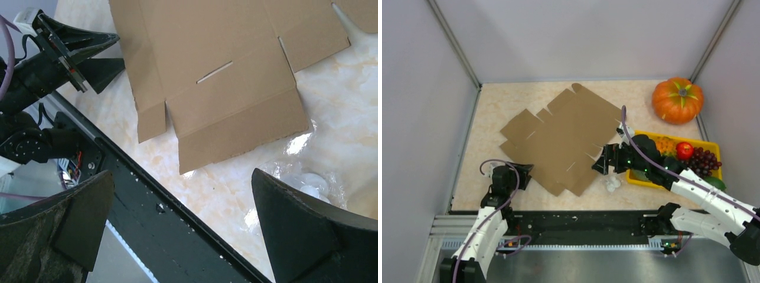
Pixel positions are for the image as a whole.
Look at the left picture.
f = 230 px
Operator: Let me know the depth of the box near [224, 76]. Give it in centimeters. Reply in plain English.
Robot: Around 31.1 cm.
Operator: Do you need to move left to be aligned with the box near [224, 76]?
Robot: Nope.
